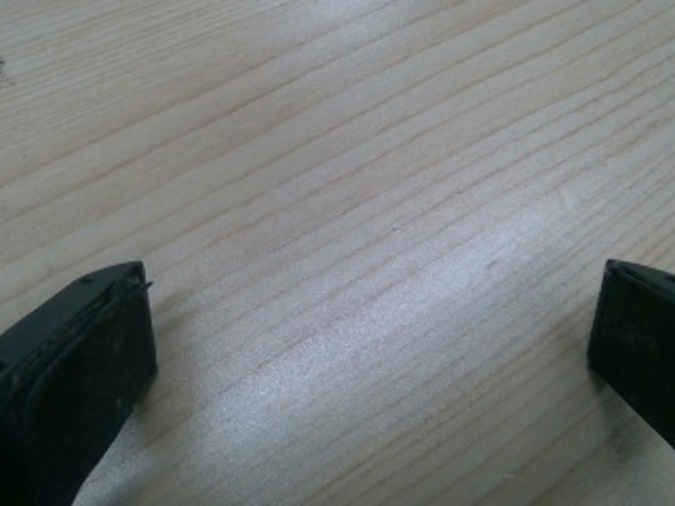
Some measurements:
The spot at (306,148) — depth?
12cm
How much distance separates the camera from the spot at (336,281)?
10cm
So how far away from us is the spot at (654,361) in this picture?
7cm
